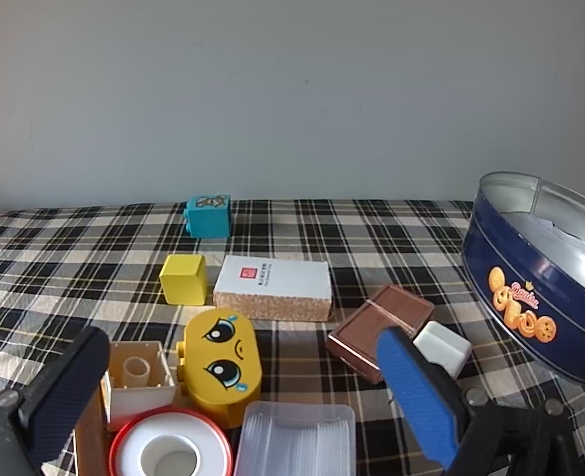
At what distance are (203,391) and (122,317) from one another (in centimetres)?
10.8

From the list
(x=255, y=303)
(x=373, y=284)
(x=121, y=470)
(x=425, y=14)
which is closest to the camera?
(x=121, y=470)

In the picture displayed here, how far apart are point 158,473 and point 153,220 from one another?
10.27 inches

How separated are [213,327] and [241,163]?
233 mm

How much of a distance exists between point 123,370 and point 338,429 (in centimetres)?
10.4

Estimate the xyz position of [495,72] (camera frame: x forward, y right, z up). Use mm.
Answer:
(318, 276, 210)

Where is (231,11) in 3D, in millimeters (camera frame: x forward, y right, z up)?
(272, -54, 238)

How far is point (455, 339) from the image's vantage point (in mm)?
172

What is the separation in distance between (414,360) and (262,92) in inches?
12.20

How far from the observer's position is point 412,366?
8.5cm

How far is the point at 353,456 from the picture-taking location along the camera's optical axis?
0.116 meters

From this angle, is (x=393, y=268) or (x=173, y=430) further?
(x=393, y=268)

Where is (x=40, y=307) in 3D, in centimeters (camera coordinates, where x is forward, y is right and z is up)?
(19.6, -20.1, -5.7)

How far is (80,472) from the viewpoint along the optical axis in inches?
3.45

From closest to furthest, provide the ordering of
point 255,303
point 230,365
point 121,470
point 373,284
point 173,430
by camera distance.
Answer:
point 121,470 → point 173,430 → point 230,365 → point 255,303 → point 373,284

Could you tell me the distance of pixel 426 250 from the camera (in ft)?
0.961

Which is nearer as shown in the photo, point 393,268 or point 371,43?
point 393,268

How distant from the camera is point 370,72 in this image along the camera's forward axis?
31.7cm

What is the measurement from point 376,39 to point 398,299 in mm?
274

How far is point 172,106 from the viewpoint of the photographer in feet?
1.038

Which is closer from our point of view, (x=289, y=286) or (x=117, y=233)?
(x=289, y=286)

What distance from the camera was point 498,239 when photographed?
21.3 cm

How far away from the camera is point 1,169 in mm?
314
